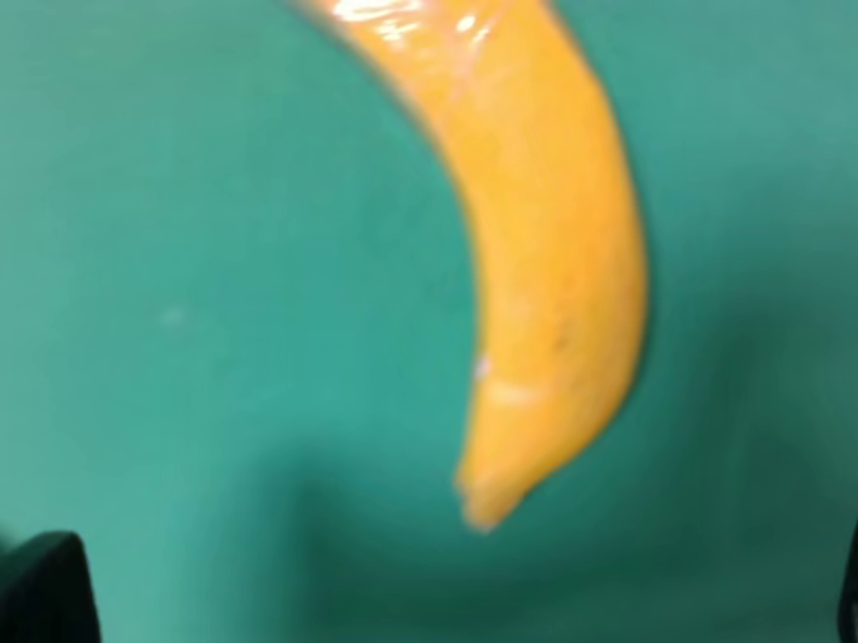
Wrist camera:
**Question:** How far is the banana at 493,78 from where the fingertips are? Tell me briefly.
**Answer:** I estimate 3.4 in.

